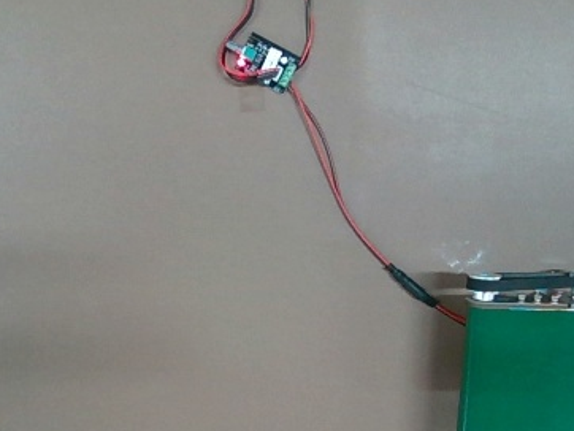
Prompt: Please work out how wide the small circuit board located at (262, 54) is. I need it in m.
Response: I'd say 0.036 m.

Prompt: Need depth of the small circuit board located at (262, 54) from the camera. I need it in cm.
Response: Estimated at 54.0 cm.

